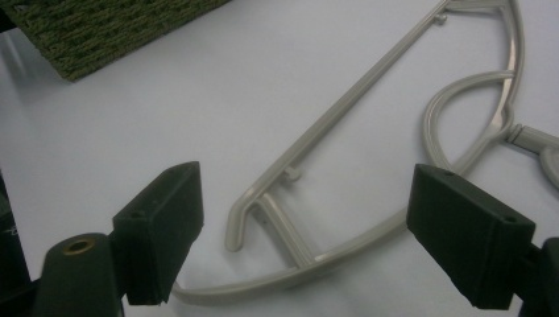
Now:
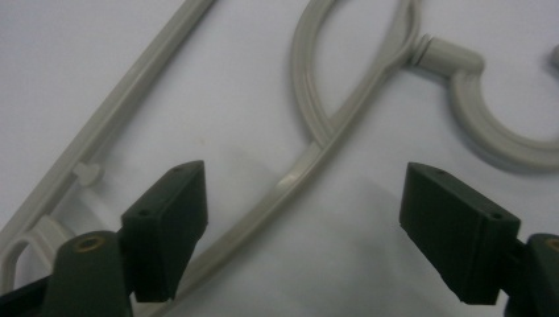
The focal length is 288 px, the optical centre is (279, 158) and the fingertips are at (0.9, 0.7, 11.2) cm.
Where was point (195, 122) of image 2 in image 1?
[353, 157]
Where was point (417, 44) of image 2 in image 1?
[512, 129]
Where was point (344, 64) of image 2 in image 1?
[458, 135]
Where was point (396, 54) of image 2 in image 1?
[497, 133]
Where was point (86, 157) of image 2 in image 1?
[293, 164]
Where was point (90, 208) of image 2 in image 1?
[284, 198]
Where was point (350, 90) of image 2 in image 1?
[463, 151]
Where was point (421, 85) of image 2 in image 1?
[516, 156]
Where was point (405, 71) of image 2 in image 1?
[503, 146]
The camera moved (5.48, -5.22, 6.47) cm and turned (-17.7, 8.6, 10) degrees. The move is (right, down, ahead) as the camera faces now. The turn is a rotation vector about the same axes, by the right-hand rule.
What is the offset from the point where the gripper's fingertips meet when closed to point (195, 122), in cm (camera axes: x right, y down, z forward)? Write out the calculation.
Same point in image 1: (353, 157)
Lens distortion: small
With the camera's turn undone = (353, 157) rotated by (17.7, -8.6, -10) degrees = (302, 57)
Disparity in x = 302 - 195 = 107 px
Pixels from centre = 302 - 279 = 23 px
Depth = (focal length × move right - pixels from centre × move ahead) / disparity = (288 × 5.48 - 23 × 6.47) / 107 = (1578.24 - 148.81) / 107 = 1429.43 / 107 = 13.4 cm
Right of the camera = (x - centre x) × depth / focal length = (195 - 279) × 13.4 / 288 = -3.9 cm
Down from the camera = (y - centre y) × depth / focal length = (122 - 158) × 13.4 / 288 = -1.7 cm
Offset = (right, down, depth) - fingertips = (-3.9, -1.7, 13.4) - (0.9, 0.7, 11.2) = (-4.8, -2.4, 2.2) cm
Between the fingers? no
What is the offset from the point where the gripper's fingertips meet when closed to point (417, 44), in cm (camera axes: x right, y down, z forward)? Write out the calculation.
Same point in image 1: (512, 129)
Lens distortion: small
With the camera's turn undone = (512, 129) rotated by (17.7, -8.6, -10) degrees = (451, 4)
Disparity in y = 4 - 44 = -40 px
Pixels from centre = 4 - 158 = -154 px
Depth = (focal length × move down - pixels from centre × move ahead) / disparity = (288 × (-5.22) - (-154) × 6.47) / (-40) = (-1503.36 - (-996.38)) / (-40) = -506.98 / (-40) = 12.7 cm
Right of the camera = (x - centre x) × depth / focal length = (417 - 279) × 12.7 / 288 = 6.1 cm
Down from the camera = (y - centre y) × depth / focal length = (44 - 158) × 12.7 / 288 = -5.0 cm
Offset = (right, down, depth) - fingertips = (6.1, -5.0, 12.7) - (0.9, 0.7, 11.2) = (5.2, -5.7, 1.5) cm
Between the fingers? no
